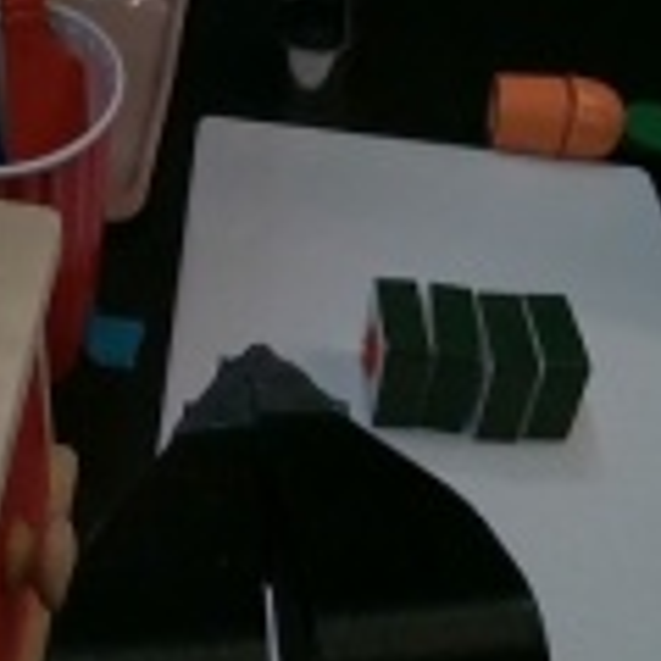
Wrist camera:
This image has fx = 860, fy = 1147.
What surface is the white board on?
A dark, black surface

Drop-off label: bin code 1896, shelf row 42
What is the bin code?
The bin code is 1896.

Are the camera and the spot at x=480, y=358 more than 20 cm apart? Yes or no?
yes

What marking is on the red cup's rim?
A pale white band

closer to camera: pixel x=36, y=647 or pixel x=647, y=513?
pixel x=36, y=647

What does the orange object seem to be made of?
Plastic, by the look of it

